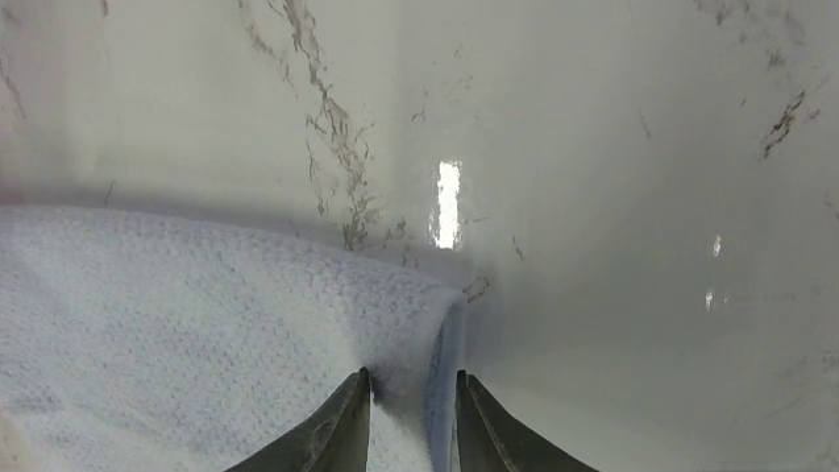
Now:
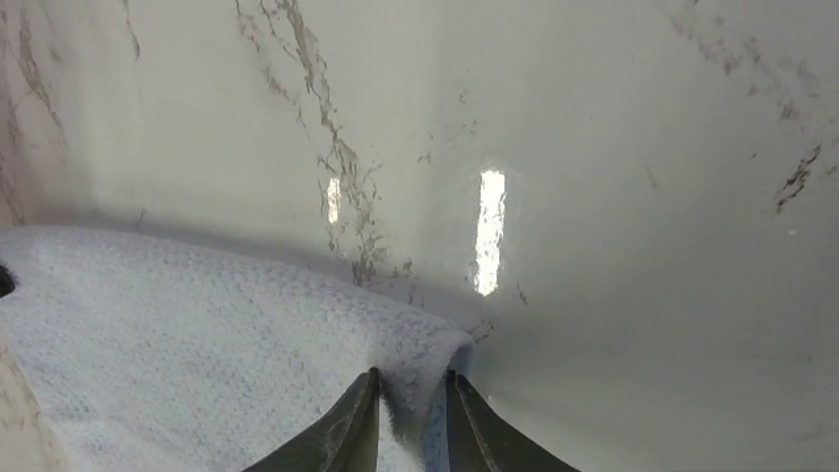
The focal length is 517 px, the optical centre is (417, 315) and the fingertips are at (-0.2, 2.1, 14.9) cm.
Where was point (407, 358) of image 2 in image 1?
[401, 317]
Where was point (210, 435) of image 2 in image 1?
[189, 415]
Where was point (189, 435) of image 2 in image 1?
[166, 417]
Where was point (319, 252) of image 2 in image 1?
[307, 216]
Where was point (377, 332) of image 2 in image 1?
[369, 294]
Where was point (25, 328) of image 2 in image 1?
out of view
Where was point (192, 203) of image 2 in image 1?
[170, 171]
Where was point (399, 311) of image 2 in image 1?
[391, 273]
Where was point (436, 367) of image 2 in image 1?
[431, 324]
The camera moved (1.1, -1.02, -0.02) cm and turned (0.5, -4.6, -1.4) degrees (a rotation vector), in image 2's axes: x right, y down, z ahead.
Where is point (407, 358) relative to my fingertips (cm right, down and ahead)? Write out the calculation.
In image 1: (401, 317)
Lens distortion: small
Corrected for the turn = (401, 317) rotated by (-0.5, 4.6, 1.4) degrees = (442, 322)
Disparity in y = 322 - 358 = -36 px
Pixels from centre = 322 - 315 = 7 px
Depth = (focal length * move down - pixels from centre * move ahead) / disparity = (517 * (-1.02) - 7 * (-0.02)) / (-36) = (-527.34 - (-0.14)) / (-36) = -527.2 / (-36) = 14.6 cm
Right of the camera = (x - centre x) * depth / focal length = (407 - 417) * 14.6 / 517 = -0.3 cm
Down from the camera = (y - centre y) * depth / focal length = (358 - 315) * 14.6 / 517 = 1.2 cm
Offset = (right, down, depth) - fingertips = (-0.3, 1.2, 14.6) - (-0.2, 2.1, 14.9) = (-0.1, -0.9, -0.3) cm
Would the fingertips close on that exact spot? yes
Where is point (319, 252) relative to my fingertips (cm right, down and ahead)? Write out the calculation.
In image 1: (307, 216)
Lens distortion: small
Corrected for the turn = (307, 216) rotated by (-0.5, 4.6, 1.4) degrees = (352, 220)
Disparity in x = 352 - 319 = 33 px
Pixels from centre = 352 - 417 = -65 px
Depth = (focal length * move right - pixels from centre * move ahead) / disparity = (517 * 1.1 - (-65) * (-0.02)) / 33 = (568.7 - 1.3) / 33 = 567.4 / 33 = 17.2 cm
Right of the camera = (x - centre x) * depth / focal length = (319 - 417) * 17.2 / 517 = -3.3 cm
Down from the camera = (y - centre y) * depth / focal length = (252 - 315) * 17.2 / 517 = -2.1 cm
Offset = (right, down, depth) - fingertips = (-3.3, -2.1, 17.2) - (-0.2, 2.1, 14.9) = (-3.1, -4.2, 2.3) cm
Would the fingertips close on that exact spot? no
